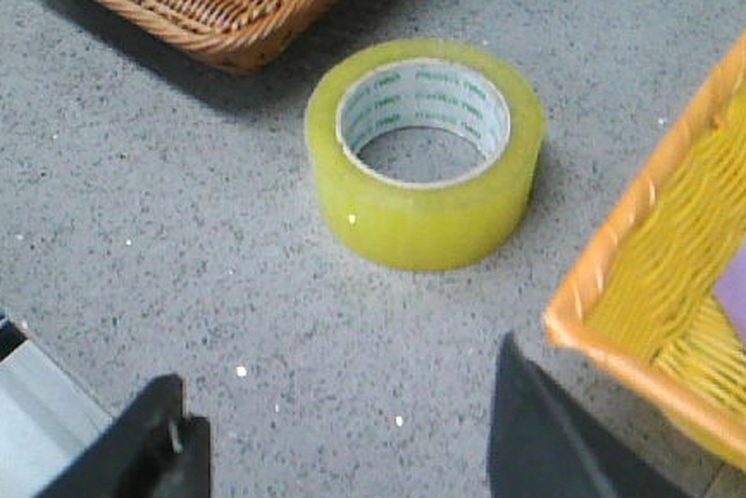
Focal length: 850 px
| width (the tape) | 10.3 centimeters |
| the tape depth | 43.2 centimeters |
